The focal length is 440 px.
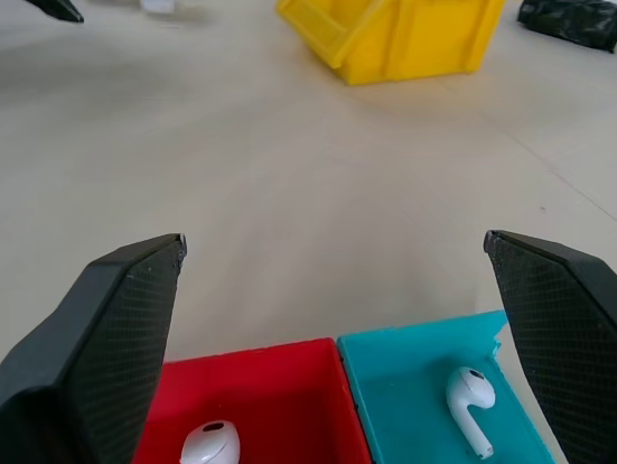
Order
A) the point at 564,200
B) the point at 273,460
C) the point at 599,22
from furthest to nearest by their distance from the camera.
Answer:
the point at 599,22, the point at 564,200, the point at 273,460

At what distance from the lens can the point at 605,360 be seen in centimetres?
6.3

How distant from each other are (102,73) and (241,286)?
0.751ft

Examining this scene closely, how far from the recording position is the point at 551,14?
484 mm

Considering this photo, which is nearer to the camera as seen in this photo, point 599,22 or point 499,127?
point 499,127

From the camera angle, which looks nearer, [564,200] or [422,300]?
[422,300]

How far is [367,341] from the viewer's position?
0.524ft

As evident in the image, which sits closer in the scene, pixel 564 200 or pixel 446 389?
pixel 446 389

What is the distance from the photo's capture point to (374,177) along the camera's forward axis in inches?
10.70

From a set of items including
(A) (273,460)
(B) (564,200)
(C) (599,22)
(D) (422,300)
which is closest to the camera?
(A) (273,460)

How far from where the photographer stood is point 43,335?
6.2 centimetres

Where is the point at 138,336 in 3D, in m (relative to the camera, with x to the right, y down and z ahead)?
(-0.029, 0.018, 0.076)

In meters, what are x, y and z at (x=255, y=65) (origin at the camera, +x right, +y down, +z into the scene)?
(-0.044, -0.141, 0.370)

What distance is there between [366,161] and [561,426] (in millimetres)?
225

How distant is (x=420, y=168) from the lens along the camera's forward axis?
0.285 meters

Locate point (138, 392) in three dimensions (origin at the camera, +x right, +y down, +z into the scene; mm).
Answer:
(-28, 27, 74)

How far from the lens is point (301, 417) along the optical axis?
0.165 metres

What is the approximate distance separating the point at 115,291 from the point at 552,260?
7.5 centimetres

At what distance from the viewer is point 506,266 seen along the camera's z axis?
3.78 inches

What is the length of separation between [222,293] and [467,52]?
0.314m

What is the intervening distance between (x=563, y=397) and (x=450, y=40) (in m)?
0.351

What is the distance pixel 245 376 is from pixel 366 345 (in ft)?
0.146

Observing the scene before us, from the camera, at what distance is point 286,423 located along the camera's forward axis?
6.43 inches
